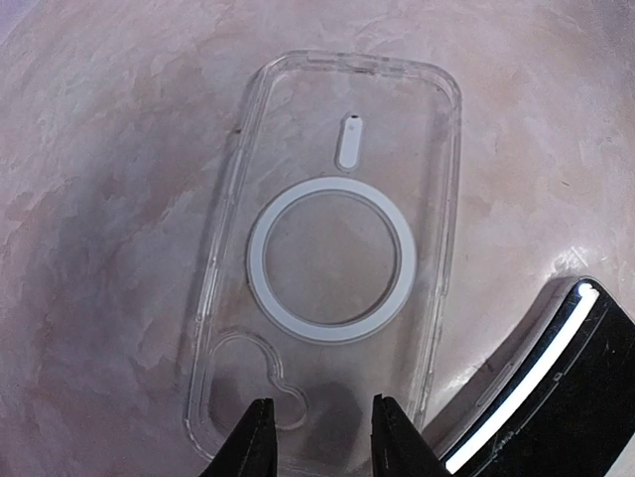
The surface at [324, 140] is how far from the camera in mm? The depth is 124 millimetres.
The surface at [233, 146] is how far from the camera in mm? The depth is 128 millimetres.
The surface at [247, 102] is how far from the camera in mm? The depth is 132 millimetres.
The surface at [61, 54] is how far from the camera in mm? The depth is 160 millimetres.
The surface at [116, 404] is how far from the camera in mm? The depth is 116 millimetres.
The surface at [316, 73] is how far from the camera in mm? The depth is 130 millimetres.
Estimate the camera's range to the surface at [233, 36]. Report lengths in mm. 140 millimetres, roughly.
